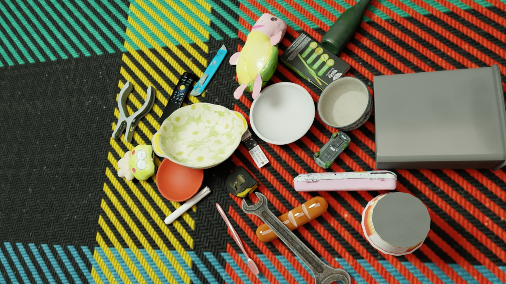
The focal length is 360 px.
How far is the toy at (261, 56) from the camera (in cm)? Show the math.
Edges: (285, 22), (233, 96)
True span ≈ 21.4 cm
Span in pixels = √((285 − 233)² + (96 − 22)²) = 90 px
Distance = focal length × true span / span in pixels = 360 × 21.4 / 90 = 85.6 cm
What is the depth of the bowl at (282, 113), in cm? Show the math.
Edges: (249, 113), (315, 113)
True span ≈ 15.1 cm
Span in pixels = 315 − 249 = 66 px
Distance = focal length × true span / span in pixels = 360 × 15.1 / 66 = 82.4 cm
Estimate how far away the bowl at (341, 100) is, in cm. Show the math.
Edges: (317, 103), (373, 103)
True span ≈ 11.9 cm
Span in pixels = 373 − 317 = 56 px
Distance = focal length × true span / span in pixels = 360 × 11.9 / 56 = 76.5 cm
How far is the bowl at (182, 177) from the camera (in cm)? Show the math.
Edges: (156, 172), (201, 186)
True span ≈ 11.1 cm
Span in pixels = √((201 − 156)² + (186 − 172)²) = 47 px
Distance = focal length × true span / span in pixels = 360 × 11.1 / 47 = 85.0 cm
